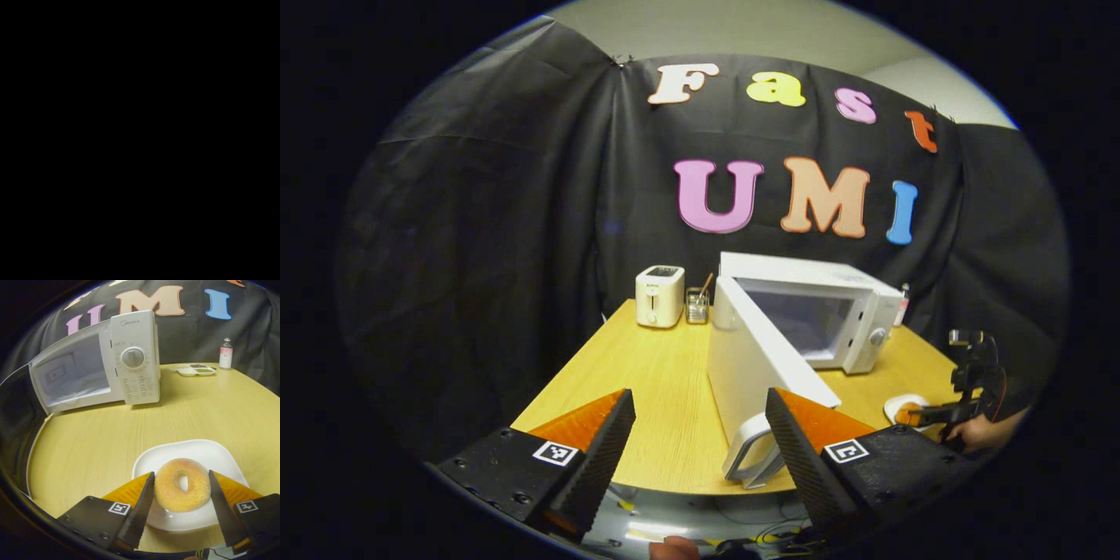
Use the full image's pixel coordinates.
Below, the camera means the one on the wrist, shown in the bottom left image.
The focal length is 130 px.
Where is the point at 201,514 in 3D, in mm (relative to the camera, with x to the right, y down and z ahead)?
(55, 121, 89)

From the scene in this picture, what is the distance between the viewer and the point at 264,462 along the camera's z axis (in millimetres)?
106

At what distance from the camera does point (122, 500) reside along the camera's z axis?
0.09m

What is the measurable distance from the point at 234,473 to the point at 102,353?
358 mm

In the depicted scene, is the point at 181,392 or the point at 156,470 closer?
the point at 156,470

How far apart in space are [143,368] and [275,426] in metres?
0.32

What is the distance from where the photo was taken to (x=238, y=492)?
6.2cm

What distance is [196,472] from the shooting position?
110mm

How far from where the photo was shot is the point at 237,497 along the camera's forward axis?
0.06 metres

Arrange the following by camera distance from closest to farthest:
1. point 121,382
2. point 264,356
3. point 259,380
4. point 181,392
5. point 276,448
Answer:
point 276,448, point 121,382, point 181,392, point 264,356, point 259,380

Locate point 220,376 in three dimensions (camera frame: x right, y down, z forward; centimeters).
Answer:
(30.4, -20.6, 39.1)

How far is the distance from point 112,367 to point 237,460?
326 mm

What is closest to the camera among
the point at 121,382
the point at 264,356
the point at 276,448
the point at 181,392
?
the point at 276,448

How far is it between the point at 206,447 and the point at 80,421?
31.0cm

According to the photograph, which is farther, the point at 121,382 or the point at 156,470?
the point at 121,382

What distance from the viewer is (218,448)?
0.15 m

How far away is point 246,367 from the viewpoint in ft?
1.74

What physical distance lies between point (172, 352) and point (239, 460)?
659 millimetres

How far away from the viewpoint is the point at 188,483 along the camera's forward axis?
10.5cm

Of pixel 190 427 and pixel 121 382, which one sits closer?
pixel 190 427

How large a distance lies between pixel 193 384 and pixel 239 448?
0.29 m

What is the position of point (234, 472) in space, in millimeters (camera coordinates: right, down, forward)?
(115, 81, 113)

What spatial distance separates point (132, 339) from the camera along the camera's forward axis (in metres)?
0.19
